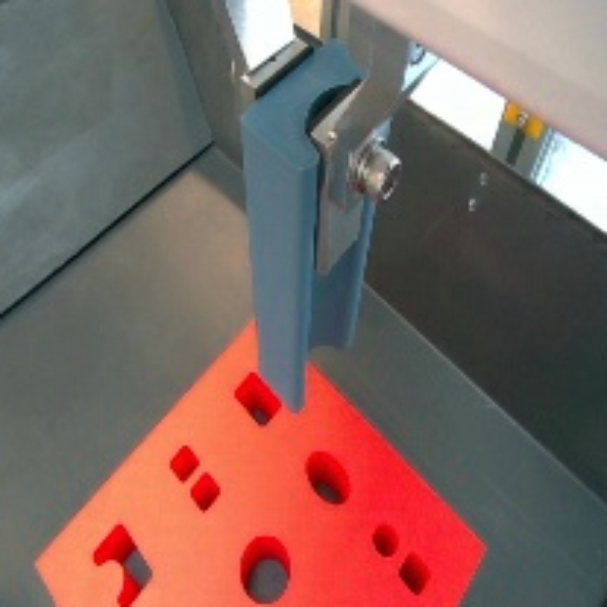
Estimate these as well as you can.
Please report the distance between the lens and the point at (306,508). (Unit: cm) Looks like 33.6 cm.
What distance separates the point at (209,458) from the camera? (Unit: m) Roughly 0.350 m.
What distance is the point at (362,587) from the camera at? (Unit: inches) I'd say 12.3 in.
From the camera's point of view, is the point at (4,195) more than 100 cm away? no
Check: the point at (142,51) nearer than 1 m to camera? yes
